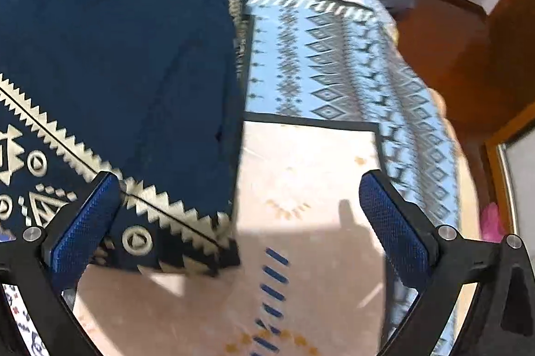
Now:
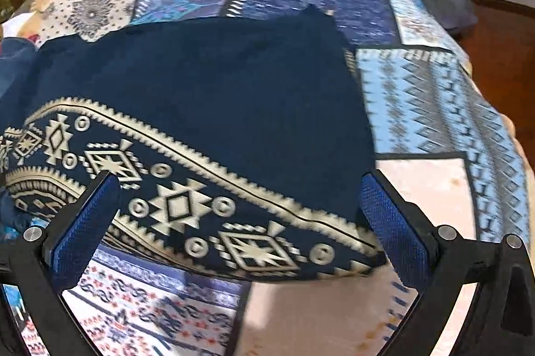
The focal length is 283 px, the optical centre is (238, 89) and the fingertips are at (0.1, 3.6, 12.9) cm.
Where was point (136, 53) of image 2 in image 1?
out of view
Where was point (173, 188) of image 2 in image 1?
out of view
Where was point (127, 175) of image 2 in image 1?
out of view
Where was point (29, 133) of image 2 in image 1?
out of view
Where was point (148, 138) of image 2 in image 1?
out of view
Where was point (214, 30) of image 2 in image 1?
out of view
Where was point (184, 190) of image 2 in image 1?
[1, 138]
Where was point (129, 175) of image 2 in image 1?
out of view
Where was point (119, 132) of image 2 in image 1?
out of view
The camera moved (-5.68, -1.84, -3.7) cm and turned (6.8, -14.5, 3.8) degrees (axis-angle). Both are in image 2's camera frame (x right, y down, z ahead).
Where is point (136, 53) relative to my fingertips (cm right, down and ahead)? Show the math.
In image 1: out of view, so can't triangulate
Estimated depth ≈ 24.5 cm
Right of the camera ≈ -9.3 cm
Down from the camera ≈ -3.4 cm
From the fingertips = (right, down, depth) − fingertips = (-9.3, -3.4, 24.5) − (0.1, 3.6, 12.9) = (-9.4, -7.0, 11.6) cm
Between the fingers? no
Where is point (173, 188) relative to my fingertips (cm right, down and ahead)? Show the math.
In image 1: out of view, so can't triangulate
Estimated depth ≈ 16.3 cm
Right of the camera ≈ -4.0 cm
Down from the camera ≈ 6.1 cm
From the fingertips = (right, down, depth) − fingertips = (-4.0, 6.1, 16.3) − (0.1, 3.6, 12.9) = (-4.1, 2.5, 3.4) cm
Between the fingers? no
